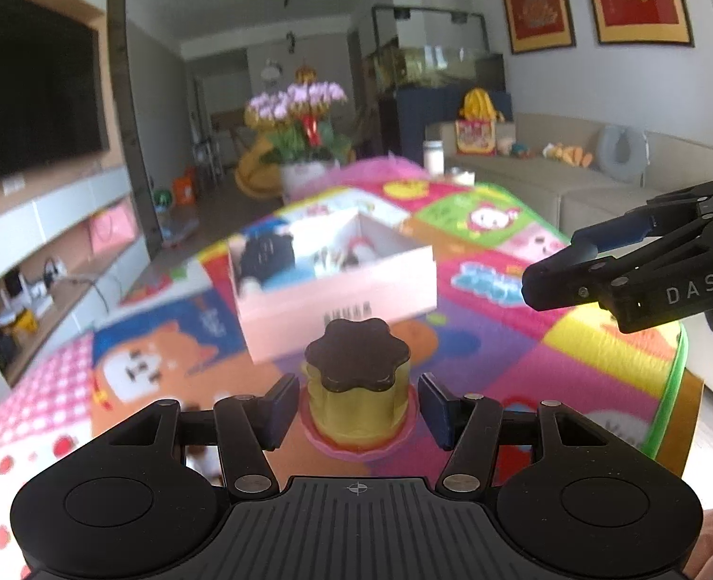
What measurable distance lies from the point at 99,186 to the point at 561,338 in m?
2.221

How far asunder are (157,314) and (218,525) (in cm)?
45.4

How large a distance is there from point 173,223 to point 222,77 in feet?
11.387

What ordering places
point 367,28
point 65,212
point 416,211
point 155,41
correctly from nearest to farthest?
1. point 416,211
2. point 65,212
3. point 155,41
4. point 367,28

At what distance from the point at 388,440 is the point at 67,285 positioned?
191.8 centimetres

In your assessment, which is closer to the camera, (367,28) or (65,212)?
(65,212)

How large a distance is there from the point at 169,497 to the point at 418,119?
8.339 ft

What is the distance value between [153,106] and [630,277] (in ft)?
14.829

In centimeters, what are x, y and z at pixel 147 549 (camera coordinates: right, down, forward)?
(-3.3, 4.1, 3.7)

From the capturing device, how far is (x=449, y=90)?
7.112ft

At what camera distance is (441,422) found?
0.102 m

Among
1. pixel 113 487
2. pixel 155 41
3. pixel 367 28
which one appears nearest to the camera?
pixel 113 487

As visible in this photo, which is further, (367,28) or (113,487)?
(367,28)

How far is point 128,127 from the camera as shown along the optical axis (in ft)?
6.645

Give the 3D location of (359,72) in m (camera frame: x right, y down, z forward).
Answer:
(0.039, -3.372, 4.740)

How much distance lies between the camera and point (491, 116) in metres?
2.136

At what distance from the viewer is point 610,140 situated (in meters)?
1.307

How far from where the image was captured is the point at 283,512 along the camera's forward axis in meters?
0.052

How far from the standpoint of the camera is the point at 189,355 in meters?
0.343

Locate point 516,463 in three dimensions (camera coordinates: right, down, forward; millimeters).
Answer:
(103, 111, 191)

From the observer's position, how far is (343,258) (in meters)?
0.468

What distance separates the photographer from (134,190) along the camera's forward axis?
2125 millimetres

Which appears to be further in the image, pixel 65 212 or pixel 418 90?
pixel 418 90
